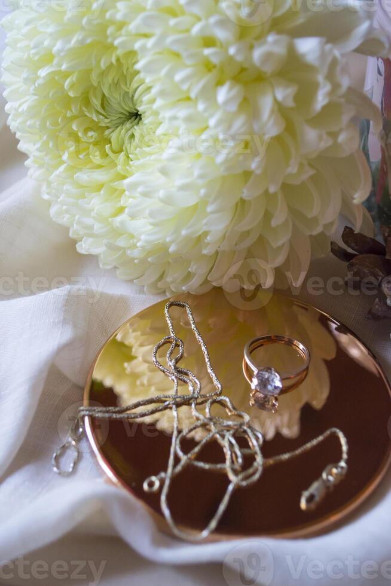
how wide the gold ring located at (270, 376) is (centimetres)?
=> Edge to edge, the gold ring located at (270, 376) spans 1.9 cm.
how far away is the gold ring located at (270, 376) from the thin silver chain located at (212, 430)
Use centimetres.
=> The gold ring located at (270, 376) lies at a distance from the thin silver chain located at (212, 430) of about 2.6 cm.
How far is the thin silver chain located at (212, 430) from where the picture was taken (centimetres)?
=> Seen from the camera, the thin silver chain located at (212, 430) lies at a depth of 24.7 cm.
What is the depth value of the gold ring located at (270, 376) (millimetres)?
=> From the lens, the gold ring located at (270, 376) is about 259 mm away.
